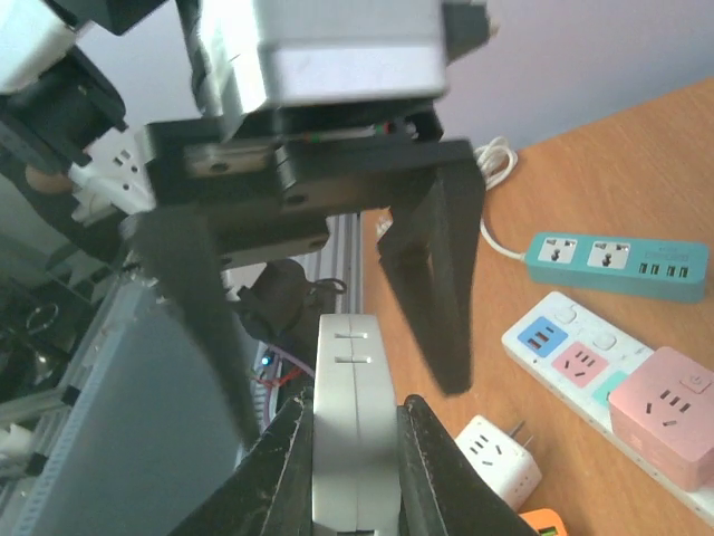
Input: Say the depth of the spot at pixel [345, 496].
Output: 79 millimetres
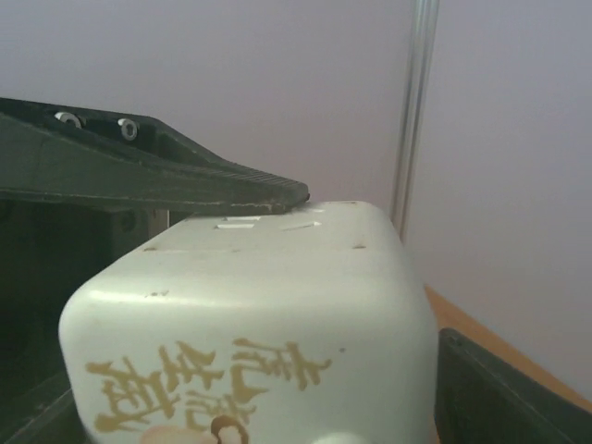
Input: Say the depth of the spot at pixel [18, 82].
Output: 424 millimetres
